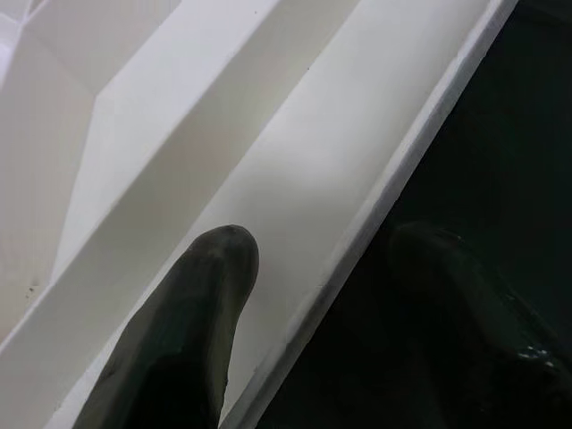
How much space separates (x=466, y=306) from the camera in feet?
0.212

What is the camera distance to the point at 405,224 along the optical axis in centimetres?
9.2

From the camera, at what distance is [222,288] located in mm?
67

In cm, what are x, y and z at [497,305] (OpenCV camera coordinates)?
(3.6, 1.6, 6.3)

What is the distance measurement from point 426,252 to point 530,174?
0.050 metres

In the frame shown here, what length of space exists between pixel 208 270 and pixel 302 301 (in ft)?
0.088

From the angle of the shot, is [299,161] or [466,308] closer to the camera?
[466,308]

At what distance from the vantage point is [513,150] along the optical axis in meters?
0.105

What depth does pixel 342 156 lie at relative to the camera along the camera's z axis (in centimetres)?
14.1

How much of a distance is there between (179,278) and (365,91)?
11.7 cm

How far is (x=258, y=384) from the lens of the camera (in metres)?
0.073

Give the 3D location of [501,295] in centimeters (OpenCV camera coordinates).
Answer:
(3.8, 1.5, 6.5)

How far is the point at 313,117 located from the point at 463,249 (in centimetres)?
9.2

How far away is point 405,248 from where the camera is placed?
0.285 ft

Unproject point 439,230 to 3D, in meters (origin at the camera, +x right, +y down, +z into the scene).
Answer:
(0.035, 0.004, 0.086)

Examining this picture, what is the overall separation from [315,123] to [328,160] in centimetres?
1.9

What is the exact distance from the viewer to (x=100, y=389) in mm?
61

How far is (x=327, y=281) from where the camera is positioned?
0.087 m
